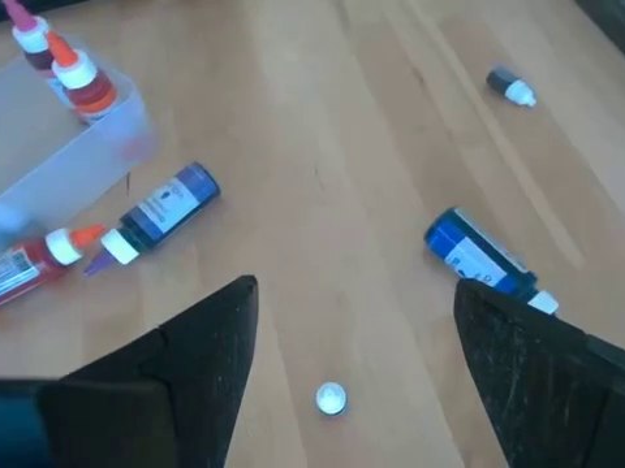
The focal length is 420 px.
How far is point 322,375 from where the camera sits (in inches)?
11.42

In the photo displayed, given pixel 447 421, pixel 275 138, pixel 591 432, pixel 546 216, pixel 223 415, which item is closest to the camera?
pixel 591 432

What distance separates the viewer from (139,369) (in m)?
0.07

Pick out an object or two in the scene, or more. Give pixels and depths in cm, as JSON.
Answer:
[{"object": "blue-purple bottle", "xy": [163, 207], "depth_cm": 32.8}, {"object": "white cap", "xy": [330, 398], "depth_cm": 24.8}, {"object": "red bottle", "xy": [1, 281], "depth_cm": 31.5}, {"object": "blue bottle", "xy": [483, 265], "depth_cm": 28.2}]

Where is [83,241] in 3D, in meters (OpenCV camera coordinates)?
(-0.180, 0.006, 0.335)

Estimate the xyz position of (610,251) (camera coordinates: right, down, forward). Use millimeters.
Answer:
(221, 13, 310)

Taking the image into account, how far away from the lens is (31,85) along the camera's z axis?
41.0cm

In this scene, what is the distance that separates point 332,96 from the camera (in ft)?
1.34

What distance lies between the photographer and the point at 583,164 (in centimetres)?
34.6

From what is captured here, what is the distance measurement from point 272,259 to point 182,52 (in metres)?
0.27

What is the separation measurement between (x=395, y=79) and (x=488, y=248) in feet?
0.68

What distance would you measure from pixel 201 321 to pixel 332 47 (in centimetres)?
41.7

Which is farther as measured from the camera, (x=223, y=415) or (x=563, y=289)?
(x=563, y=289)

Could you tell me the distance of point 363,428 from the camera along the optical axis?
0.27 metres

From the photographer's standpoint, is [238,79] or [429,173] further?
[238,79]

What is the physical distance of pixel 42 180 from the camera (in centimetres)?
32.1

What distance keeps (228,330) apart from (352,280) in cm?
24.1

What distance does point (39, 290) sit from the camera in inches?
13.43
